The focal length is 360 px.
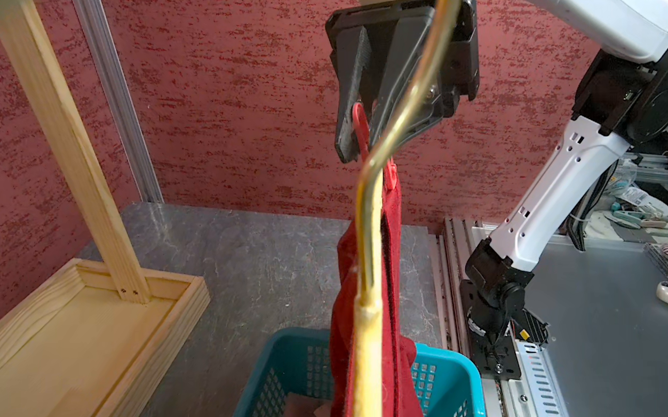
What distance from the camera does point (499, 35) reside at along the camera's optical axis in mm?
664

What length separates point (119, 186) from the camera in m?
0.870

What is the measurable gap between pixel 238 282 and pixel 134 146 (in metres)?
0.420

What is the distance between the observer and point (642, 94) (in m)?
0.364

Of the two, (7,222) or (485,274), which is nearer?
(485,274)

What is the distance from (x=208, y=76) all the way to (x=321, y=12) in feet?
0.871

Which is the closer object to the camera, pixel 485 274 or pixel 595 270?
pixel 485 274

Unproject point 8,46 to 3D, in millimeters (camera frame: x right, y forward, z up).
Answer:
(-351, 447, 161)

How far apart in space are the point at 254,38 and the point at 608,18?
0.591 meters

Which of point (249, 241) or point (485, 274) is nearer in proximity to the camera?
point (485, 274)

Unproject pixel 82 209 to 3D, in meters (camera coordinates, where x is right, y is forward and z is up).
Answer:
(-0.354, 0.550, -0.007)

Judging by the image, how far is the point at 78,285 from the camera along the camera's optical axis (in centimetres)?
65.1

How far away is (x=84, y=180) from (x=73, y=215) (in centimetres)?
27.2

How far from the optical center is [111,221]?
55.2 cm

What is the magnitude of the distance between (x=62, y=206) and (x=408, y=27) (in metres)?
0.734

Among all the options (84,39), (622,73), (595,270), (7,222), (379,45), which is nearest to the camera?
(379,45)

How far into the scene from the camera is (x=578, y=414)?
1.487ft

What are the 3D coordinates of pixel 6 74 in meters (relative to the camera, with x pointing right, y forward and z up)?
(-0.490, 0.617, 0.184)

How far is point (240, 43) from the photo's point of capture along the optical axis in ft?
2.465

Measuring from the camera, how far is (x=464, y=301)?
0.622 m

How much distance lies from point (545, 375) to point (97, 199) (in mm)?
698

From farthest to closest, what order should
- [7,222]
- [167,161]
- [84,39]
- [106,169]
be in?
[167,161] → [106,169] → [84,39] → [7,222]

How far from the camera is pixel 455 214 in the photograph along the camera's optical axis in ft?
2.792
